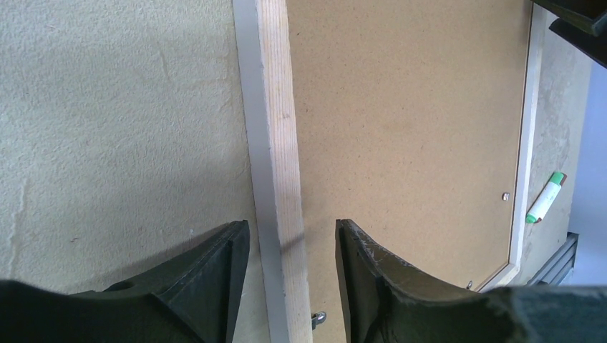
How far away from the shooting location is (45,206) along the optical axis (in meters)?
0.10

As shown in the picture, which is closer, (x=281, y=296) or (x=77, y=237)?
(x=77, y=237)

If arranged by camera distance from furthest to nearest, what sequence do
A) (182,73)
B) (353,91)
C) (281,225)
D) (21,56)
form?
(353,91) > (281,225) > (182,73) > (21,56)

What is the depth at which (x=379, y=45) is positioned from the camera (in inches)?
7.40

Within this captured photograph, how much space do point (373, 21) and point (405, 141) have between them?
83 mm

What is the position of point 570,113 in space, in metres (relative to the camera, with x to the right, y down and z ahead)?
(0.415, -0.096, 0.481)

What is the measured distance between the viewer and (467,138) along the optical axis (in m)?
0.28

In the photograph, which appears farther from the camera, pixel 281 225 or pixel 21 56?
pixel 281 225

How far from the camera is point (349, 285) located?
0.12 m

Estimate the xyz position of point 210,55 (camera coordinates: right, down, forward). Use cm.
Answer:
(-4.2, -5.1, 13.2)

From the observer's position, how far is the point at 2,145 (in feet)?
0.32

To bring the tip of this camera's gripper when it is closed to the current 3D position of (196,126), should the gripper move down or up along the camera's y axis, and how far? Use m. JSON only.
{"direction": "up", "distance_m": 0.046}

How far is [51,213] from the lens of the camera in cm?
10.6

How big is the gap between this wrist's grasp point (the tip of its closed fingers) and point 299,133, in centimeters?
4.9

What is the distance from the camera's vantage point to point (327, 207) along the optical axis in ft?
0.60

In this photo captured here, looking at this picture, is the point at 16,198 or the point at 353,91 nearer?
the point at 16,198

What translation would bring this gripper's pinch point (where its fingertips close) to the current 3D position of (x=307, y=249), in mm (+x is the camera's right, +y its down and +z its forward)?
(7, 18, 29)

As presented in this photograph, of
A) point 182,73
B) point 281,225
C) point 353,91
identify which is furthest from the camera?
point 353,91

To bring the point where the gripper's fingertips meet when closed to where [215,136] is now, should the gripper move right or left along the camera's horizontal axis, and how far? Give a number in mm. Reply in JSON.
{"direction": "left", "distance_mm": 34}

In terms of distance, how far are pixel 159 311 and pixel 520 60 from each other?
397 mm

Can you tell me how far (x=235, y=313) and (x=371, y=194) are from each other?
117 millimetres

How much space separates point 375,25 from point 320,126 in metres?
0.07

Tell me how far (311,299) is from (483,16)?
10.56 inches

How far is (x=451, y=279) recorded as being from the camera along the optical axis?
301 millimetres

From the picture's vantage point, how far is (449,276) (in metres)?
0.30

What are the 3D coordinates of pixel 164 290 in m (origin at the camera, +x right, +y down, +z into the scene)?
(-0.032, 0.026, 0.068)

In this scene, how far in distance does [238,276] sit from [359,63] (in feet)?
0.44
